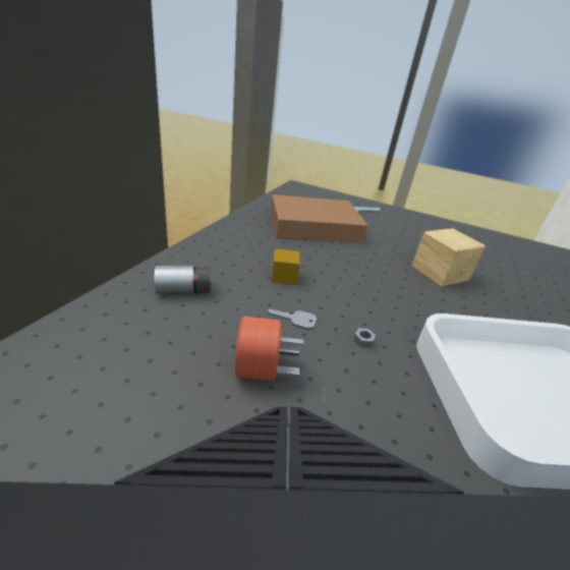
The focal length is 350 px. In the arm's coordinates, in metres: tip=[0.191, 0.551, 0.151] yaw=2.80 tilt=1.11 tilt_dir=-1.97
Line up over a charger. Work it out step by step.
Charger: pixel (264, 350)
Spot straight below the gripper: (266, 528)
Error right in the image ≈ -0.011 m
Error up in the image ≈ 0.091 m
Image right, in the arm's axes = (cos(yaw), sin(yaw)) = (cos(2.80), sin(2.80)) = (-0.942, 0.335)
Image up, in the arm's axes = (-sin(yaw), cos(yaw)) = (-0.335, -0.942)
Move = error right * image right + error up * image up = -0.011 * (-0.942, 0.335) + 0.091 * (-0.335, -0.942) = (-0.020, -0.089) m
Goal = tip + move = (0.191, 0.551) + (-0.020, -0.089) = (0.171, 0.462) m
Distance to move = sqrt((-0.020)^2 + (-0.089)^2) = 0.091 m
Lined up before the move (within 0.02 m)? 0.091 >= 0.02, so no
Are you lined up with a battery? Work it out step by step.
Battery: pixel (182, 280)
Spot straight below the gripper: (266, 528)
Error right in the image ≈ -0.093 m
Error up in the image ≈ 0.188 m
Image right, in the arm's axes = (cos(yaw), sin(yaw)) = (cos(2.80), sin(2.80)) = (-0.942, 0.335)
Image up, in the arm's axes = (-sin(yaw), cos(yaw)) = (-0.335, -0.942)
Move = error right * image right + error up * image up = -0.093 * (-0.942, 0.335) + 0.188 * (-0.335, -0.942) = (0.025, -0.208) m
Goal = tip + move = (0.191, 0.551) + (0.025, -0.208) = (0.216, 0.343) m
Distance to move = sqrt(0.025^2 + (-0.208)^2) = 0.209 m
Lined up (within 0.02 m)? 0.209 >= 0.02, so no
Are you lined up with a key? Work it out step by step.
Key: pixel (297, 319)
Spot straight below the gripper: (266, 528)
Error right in the image ≈ 0.017 m
Error up in the image ≈ 0.170 m
Image right, in the arm's axes = (cos(yaw), sin(yaw)) = (cos(2.80), sin(2.80)) = (-0.942, 0.335)
Image up, in the arm's axes = (-sin(yaw), cos(yaw)) = (-0.335, -0.942)
Move = error right * image right + error up * image up = 0.017 * (-0.942, 0.335) + 0.170 * (-0.335, -0.942) = (-0.073, -0.154) m
Goal = tip + move = (0.191, 0.551) + (-0.073, -0.154) = (0.118, 0.397) m
Distance to move = sqrt((-0.073)^2 + (-0.154)^2) = 0.170 m
Lined up (within 0.02 m)? 0.170 >= 0.02, so no
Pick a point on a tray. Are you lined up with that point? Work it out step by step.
Tray: pixel (506, 393)
Spot straight below the gripper: (266, 528)
Error right in the image ≈ 0.182 m
Error up in the image ≈ 0.106 m
Image right, in the arm's axes = (cos(yaw), sin(yaw)) = (cos(2.80), sin(2.80)) = (-0.942, 0.335)
Image up, in the arm's axes = (-sin(yaw), cos(yaw)) = (-0.335, -0.942)
Move = error right * image right + error up * image up = 0.182 * (-0.942, 0.335) + 0.106 * (-0.335, -0.942) = (-0.207, -0.039) m
Goal = tip + move = (0.191, 0.551) + (-0.207, -0.039) = (-0.016, 0.512) m
Distance to move = sqrt((-0.207)^2 + (-0.039)^2) = 0.211 m
Lined up (within 0.02 m)? 0.211 >= 0.02, so no
